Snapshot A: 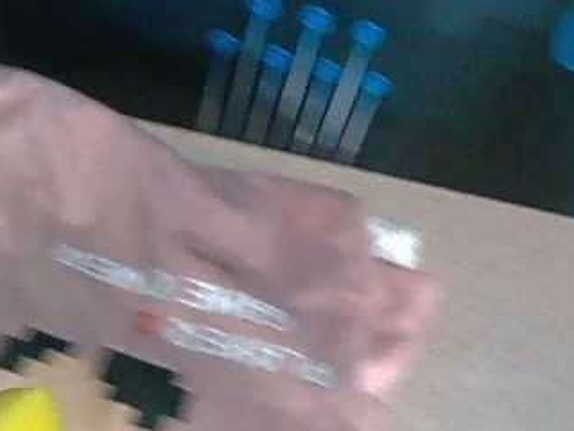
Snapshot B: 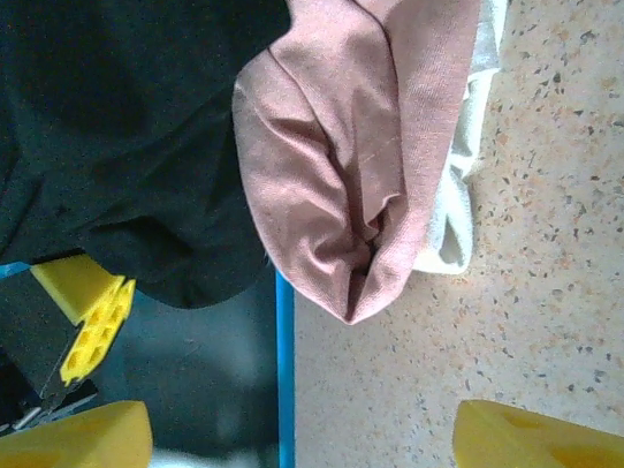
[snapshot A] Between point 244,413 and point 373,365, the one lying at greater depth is point 373,365.
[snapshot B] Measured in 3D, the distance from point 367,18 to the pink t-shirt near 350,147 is 4.3 cm.
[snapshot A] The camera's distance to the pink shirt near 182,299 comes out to 35.9 cm.
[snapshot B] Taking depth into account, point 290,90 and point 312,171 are 3.0 cm apart.
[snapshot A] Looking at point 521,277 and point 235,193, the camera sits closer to point 235,193.
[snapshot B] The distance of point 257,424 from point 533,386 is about 46.9 cm.
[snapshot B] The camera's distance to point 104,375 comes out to 48.4 cm.
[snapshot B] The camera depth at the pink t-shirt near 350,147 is 17.0 cm.
